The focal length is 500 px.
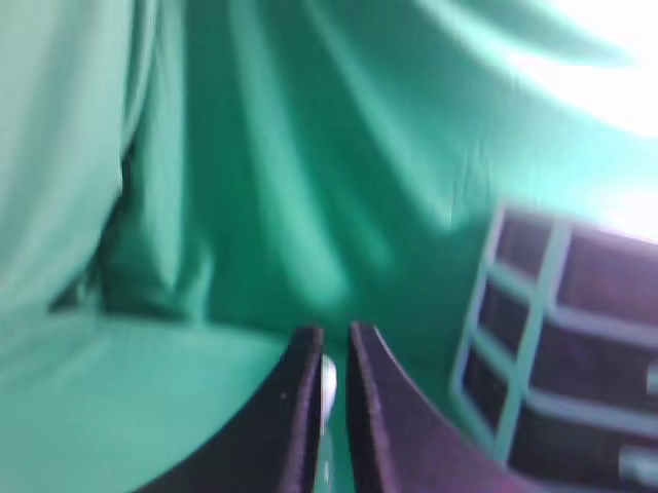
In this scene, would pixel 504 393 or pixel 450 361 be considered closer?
pixel 504 393

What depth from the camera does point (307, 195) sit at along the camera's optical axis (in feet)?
2.345

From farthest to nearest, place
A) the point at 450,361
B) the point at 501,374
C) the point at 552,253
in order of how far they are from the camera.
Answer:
the point at 450,361
the point at 501,374
the point at 552,253

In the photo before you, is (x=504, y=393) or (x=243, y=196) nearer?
(x=504, y=393)

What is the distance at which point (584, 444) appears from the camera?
0.568m

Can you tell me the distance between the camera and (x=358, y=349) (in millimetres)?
102

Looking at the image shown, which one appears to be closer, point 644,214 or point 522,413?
point 522,413

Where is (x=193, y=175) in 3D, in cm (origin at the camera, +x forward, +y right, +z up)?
(68.0, -18.1, 7.4)

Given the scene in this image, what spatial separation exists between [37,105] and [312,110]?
0.322 metres

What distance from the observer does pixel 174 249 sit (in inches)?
27.53

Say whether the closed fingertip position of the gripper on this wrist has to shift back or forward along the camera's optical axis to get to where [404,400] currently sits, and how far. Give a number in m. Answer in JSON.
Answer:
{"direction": "back", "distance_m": 0.036}

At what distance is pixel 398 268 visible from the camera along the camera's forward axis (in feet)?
2.449

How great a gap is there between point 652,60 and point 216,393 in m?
0.702

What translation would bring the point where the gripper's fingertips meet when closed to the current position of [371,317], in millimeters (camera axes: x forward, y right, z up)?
(644, 62, -102)

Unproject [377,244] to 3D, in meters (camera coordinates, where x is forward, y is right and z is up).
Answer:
(0.737, 0.071, -0.022)

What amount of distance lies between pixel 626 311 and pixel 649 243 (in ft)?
0.252

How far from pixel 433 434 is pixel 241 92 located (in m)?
0.626

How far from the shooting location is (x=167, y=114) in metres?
0.638

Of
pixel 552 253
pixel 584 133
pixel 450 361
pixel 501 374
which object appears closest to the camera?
pixel 552 253

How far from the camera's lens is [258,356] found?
2.428 ft

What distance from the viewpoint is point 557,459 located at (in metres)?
0.569

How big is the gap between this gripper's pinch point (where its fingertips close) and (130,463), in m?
0.415

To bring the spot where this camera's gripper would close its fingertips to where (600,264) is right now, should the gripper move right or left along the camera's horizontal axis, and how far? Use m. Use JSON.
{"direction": "right", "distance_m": 0.288}

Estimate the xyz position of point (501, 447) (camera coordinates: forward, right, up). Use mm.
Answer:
(594, 200, -253)

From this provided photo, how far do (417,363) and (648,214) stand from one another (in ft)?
1.320

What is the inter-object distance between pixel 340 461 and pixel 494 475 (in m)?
0.512

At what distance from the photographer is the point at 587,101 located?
0.689 meters
